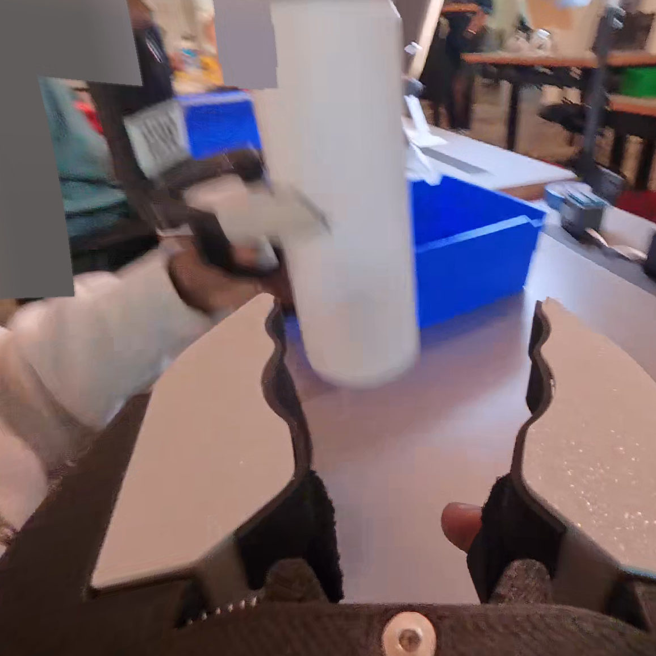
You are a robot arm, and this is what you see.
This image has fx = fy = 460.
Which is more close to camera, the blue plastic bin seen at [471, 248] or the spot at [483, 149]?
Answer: blue plastic bin seen at [471, 248]
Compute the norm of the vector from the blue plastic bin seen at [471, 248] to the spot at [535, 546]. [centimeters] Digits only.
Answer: 43.1
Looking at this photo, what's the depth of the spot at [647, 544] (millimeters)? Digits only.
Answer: 57
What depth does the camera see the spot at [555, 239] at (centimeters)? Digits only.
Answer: 66.6
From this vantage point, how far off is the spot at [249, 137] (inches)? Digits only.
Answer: 42.3
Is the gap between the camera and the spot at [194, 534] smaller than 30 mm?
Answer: No.
